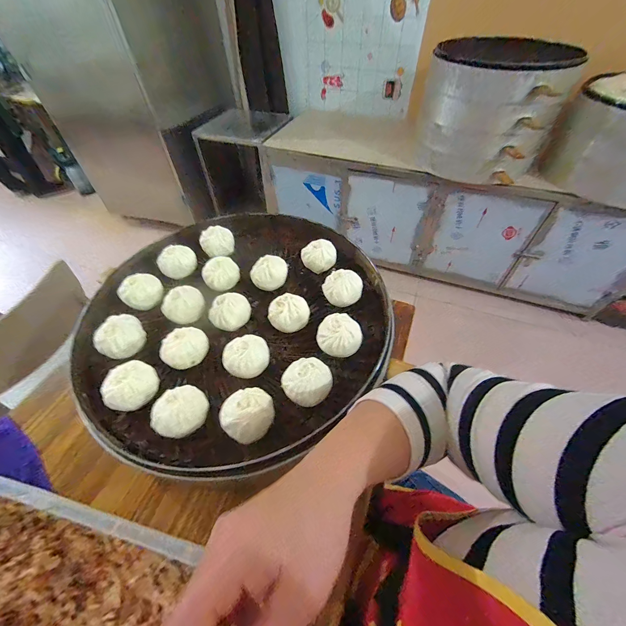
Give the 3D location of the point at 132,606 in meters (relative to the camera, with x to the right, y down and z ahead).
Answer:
(-0.175, 0.286, 0.278)

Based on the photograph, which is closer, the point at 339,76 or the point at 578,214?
the point at 578,214

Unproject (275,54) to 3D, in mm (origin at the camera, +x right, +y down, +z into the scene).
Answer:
(-215, -1488, 1649)

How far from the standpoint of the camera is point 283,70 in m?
1.70

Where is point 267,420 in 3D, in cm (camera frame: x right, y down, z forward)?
(-5.9, 13.9, 37.1)

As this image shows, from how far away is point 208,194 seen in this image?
1.88 metres

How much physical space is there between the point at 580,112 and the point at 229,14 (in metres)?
1.73

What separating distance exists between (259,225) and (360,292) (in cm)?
30.0

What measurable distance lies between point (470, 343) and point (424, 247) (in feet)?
2.99

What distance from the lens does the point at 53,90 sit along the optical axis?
1.61 m

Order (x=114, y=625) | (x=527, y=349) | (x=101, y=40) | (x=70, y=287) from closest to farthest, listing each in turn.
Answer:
(x=114, y=625), (x=70, y=287), (x=101, y=40), (x=527, y=349)

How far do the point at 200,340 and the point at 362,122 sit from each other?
194.8 centimetres

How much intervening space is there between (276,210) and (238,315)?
1.44 meters

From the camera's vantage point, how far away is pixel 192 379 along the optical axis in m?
0.43

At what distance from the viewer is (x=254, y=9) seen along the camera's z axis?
1.49 m

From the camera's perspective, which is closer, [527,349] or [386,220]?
[386,220]

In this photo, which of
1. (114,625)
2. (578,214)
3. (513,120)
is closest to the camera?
(114,625)

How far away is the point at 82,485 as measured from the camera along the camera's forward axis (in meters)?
0.43

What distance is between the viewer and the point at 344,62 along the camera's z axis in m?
1.60

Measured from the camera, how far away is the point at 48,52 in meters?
1.49

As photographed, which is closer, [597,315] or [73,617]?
[73,617]

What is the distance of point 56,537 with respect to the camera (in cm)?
30.3

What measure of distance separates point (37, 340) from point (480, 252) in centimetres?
194.5
